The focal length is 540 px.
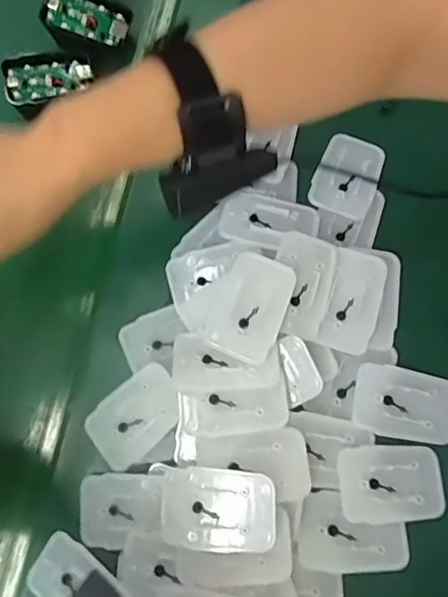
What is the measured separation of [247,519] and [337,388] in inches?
4.19

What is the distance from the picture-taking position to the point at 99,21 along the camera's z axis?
0.410 metres

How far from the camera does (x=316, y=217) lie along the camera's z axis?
39.4cm

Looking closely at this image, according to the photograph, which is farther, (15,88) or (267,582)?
(15,88)

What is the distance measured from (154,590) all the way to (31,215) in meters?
0.242

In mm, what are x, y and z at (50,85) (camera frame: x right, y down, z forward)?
(-136, -168, 396)

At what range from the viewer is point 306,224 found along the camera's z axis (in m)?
0.391

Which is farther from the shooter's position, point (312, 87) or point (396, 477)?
point (396, 477)

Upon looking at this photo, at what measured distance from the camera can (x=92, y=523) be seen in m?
0.365

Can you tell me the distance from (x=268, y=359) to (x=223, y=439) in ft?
0.190

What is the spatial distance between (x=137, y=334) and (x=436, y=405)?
0.208m

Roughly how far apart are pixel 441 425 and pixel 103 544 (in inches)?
9.25

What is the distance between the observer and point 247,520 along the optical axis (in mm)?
337

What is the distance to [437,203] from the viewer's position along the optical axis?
0.382 m

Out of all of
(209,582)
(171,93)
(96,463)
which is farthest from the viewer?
(96,463)

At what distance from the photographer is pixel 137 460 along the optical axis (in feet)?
1.211

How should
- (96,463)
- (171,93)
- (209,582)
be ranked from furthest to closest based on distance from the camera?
1. (96,463)
2. (209,582)
3. (171,93)

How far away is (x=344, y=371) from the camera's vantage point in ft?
1.246

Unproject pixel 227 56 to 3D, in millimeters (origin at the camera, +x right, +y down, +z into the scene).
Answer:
(2, -131, 277)

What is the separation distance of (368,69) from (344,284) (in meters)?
0.151

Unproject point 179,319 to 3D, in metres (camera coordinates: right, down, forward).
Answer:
(-0.033, 0.013, 0.384)

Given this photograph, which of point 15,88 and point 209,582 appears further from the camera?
point 15,88

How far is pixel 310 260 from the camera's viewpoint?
0.374 m
